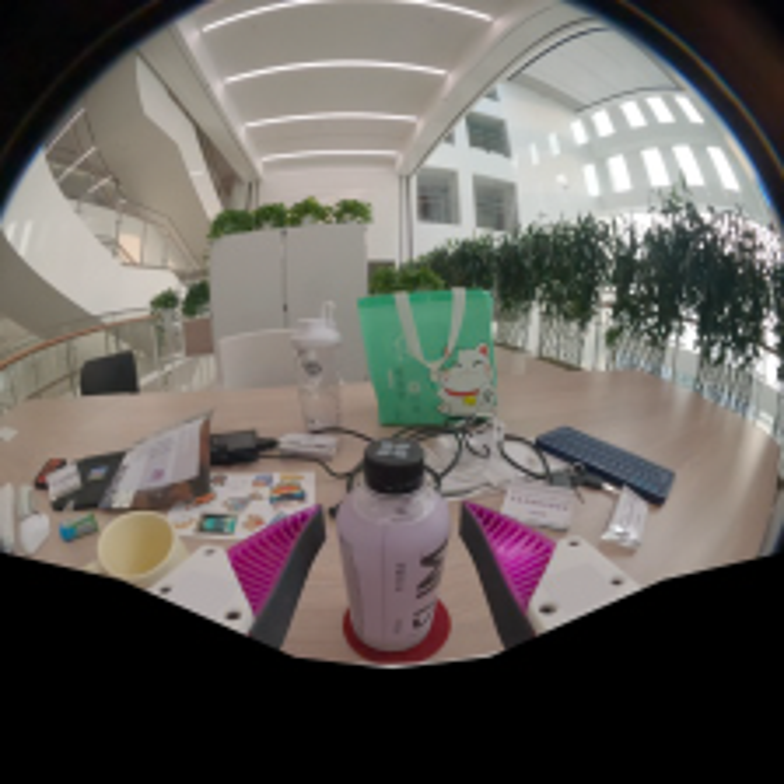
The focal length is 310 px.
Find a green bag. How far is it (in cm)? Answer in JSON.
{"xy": [432, 362], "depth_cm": 55.7}
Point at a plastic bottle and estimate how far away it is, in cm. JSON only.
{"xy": [393, 530], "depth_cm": 12.1}
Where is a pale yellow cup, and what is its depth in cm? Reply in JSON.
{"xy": [155, 544], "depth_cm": 19.1}
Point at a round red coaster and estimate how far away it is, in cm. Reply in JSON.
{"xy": [442, 624], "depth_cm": 19.4}
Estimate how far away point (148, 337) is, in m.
3.61
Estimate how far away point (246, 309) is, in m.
2.58
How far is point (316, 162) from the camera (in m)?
6.37
